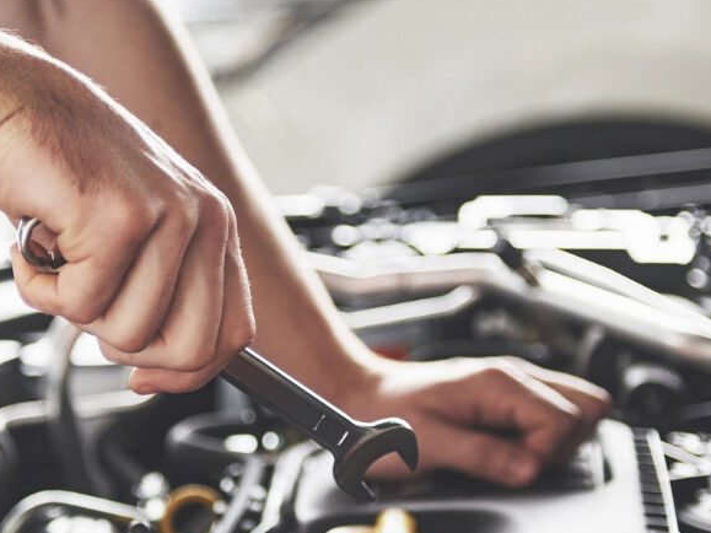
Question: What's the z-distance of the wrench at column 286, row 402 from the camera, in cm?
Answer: Roughly 114.3 centimetres.

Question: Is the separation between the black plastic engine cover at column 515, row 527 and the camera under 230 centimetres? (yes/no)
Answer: Yes.

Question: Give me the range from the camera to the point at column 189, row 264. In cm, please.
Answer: Somewhere near 106.9 centimetres.

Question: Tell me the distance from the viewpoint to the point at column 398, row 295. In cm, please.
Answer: It's roughly 176.2 centimetres from the lens.

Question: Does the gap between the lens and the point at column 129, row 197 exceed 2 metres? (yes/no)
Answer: No.

